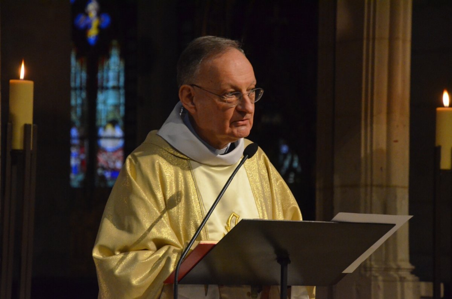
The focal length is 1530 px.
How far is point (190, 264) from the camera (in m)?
4.95
